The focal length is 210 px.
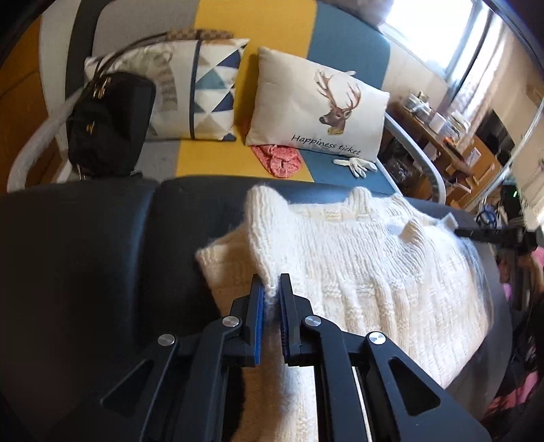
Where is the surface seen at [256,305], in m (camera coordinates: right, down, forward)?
(-0.005, 0.035, 0.090)

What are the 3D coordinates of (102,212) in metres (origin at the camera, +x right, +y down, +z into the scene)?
(-0.186, -0.016, 0.181)

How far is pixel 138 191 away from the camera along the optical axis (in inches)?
8.26

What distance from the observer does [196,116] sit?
49.0 centimetres

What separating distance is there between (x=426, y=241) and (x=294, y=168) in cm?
44.0

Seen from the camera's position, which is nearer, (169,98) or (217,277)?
(217,277)

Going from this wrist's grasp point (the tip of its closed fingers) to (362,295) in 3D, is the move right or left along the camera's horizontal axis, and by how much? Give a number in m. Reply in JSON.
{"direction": "right", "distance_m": 0.077}

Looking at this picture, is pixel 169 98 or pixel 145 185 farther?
pixel 169 98

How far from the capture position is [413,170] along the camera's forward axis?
1.006 metres

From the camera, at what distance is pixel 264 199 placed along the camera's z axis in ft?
0.513

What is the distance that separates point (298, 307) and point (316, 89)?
620 millimetres

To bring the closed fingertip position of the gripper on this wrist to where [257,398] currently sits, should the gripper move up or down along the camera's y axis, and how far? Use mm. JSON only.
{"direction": "down", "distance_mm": 74}

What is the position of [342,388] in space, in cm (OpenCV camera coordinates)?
(2.2, 4.6, 4.4)

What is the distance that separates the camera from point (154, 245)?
18.1 cm

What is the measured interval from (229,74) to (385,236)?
53.6 cm

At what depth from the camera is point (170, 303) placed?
155mm

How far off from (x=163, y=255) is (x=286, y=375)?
0.147 metres

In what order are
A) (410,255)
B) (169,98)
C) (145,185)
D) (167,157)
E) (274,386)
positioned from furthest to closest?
1. (167,157)
2. (169,98)
3. (145,185)
4. (410,255)
5. (274,386)

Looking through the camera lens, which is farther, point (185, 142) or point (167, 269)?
point (185, 142)

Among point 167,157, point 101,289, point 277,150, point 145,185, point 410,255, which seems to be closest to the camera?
point 101,289

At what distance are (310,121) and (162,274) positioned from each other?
580 millimetres

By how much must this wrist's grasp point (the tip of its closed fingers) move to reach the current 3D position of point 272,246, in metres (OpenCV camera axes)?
(0.003, -0.022, 0.007)

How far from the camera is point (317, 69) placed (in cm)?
48.9

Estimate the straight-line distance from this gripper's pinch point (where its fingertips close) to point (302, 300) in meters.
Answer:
0.038

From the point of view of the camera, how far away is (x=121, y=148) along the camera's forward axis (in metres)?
0.372

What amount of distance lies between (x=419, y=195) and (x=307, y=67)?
923mm

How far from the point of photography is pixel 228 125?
561 millimetres
